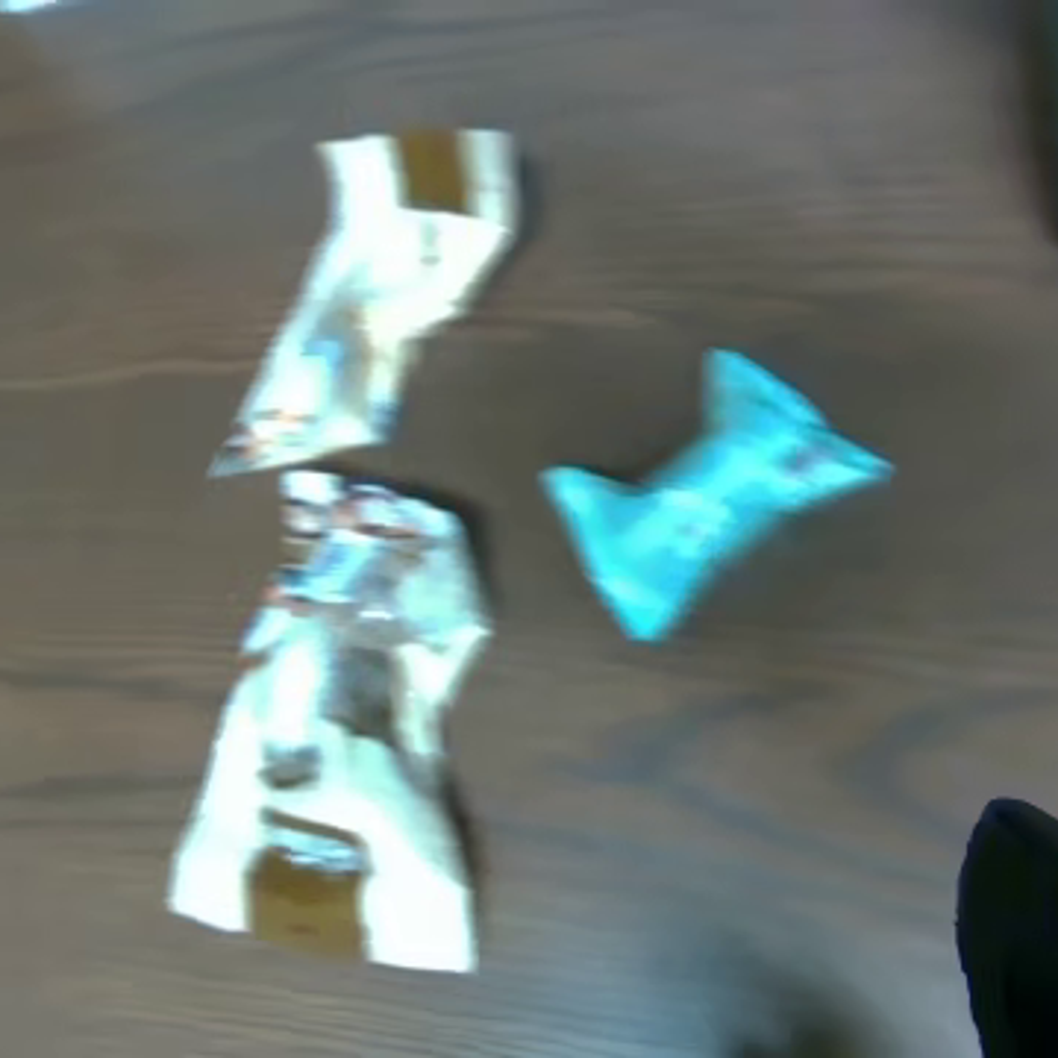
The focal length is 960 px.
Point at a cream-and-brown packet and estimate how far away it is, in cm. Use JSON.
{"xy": [315, 865], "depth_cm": 42.4}
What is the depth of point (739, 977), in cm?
37.7
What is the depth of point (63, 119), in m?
0.701
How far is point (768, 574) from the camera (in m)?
0.422
